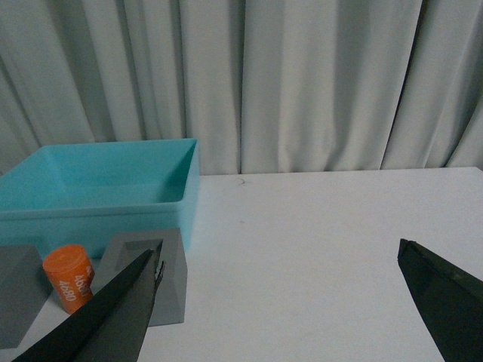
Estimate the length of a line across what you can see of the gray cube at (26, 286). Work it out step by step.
True size ≈ 10.7 cm
Opposite edges: (26, 244), (26, 332)
Size in the image = 332 − 244 = 88 px
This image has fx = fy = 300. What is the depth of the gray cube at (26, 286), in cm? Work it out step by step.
Distance from the camera = focal length × true size / size in the image = 300 × 10.7 / 88 = 36.5 cm
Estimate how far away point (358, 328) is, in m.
0.363
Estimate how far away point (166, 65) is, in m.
0.551
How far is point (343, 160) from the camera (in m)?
0.682
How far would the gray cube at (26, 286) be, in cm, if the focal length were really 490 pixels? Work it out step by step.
Distance from the camera = focal length × true size / size in the image = 490 × 10.7 / 88 = 59.6 cm
